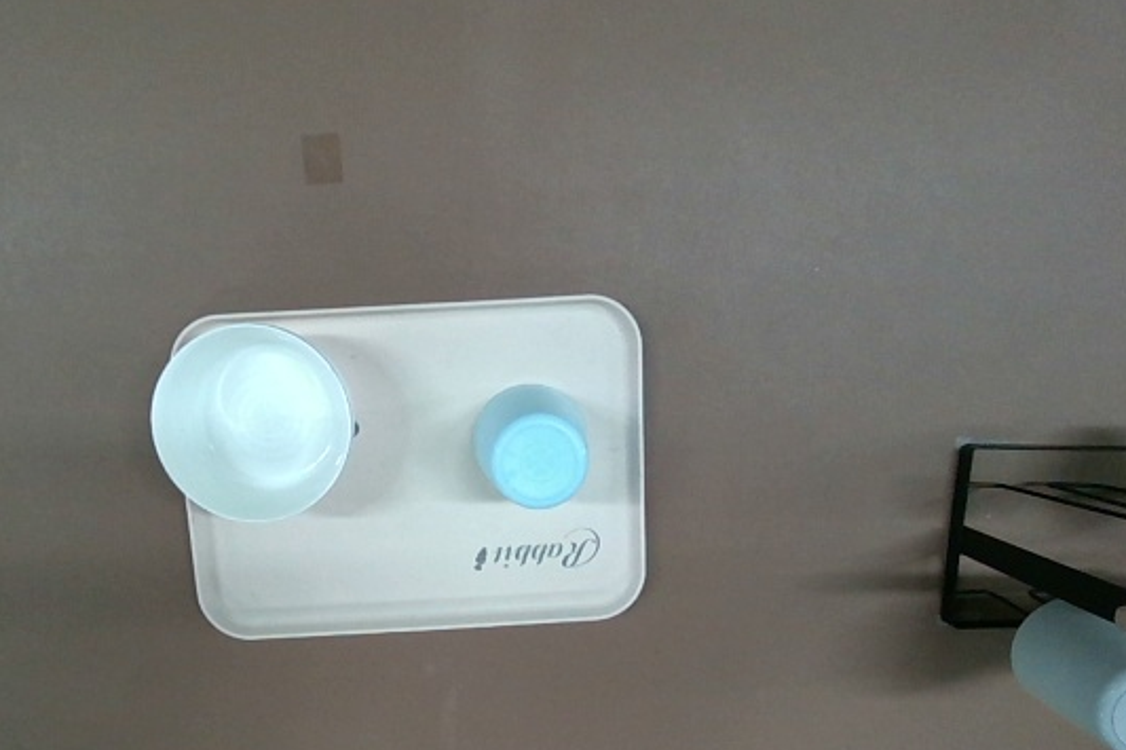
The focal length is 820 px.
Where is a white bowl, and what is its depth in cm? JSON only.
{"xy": [250, 410], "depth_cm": 52.8}
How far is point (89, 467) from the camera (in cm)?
54.7
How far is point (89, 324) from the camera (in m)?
0.530
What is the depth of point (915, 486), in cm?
56.1
